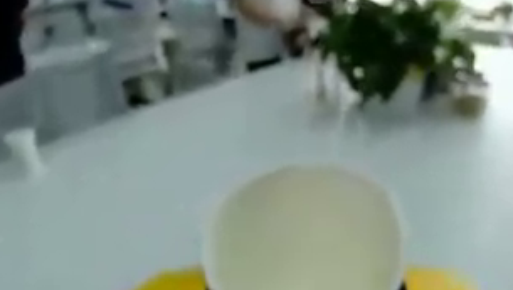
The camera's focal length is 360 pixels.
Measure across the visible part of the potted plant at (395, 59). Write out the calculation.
Physical span ≈ 21.0 cm
Opposite edges: (395, 0), (395, 95)
Apparent span = 95 − 0 = 95 px
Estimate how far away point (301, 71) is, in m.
1.28
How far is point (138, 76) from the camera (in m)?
2.61
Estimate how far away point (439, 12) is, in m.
0.73
